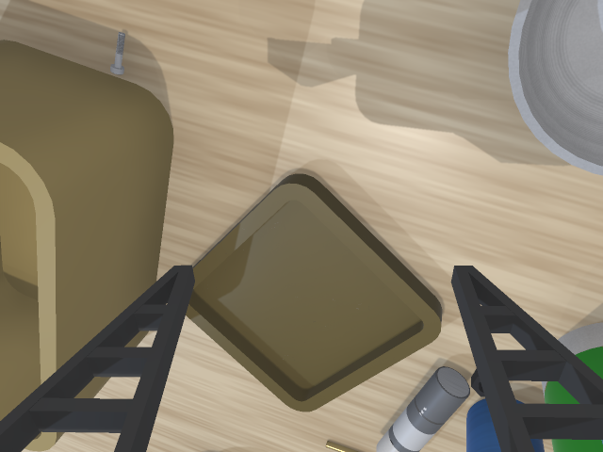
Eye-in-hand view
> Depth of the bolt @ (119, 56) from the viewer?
I'd say 219mm.
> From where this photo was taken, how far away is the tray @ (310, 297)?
That's 251mm.
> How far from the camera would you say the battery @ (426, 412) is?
The depth is 245mm.
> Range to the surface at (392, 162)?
Close to 211mm.
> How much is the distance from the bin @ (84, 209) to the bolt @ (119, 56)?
Around 76mm.
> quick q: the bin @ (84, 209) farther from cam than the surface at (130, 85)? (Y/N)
N
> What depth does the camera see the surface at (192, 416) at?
It's 324mm away.
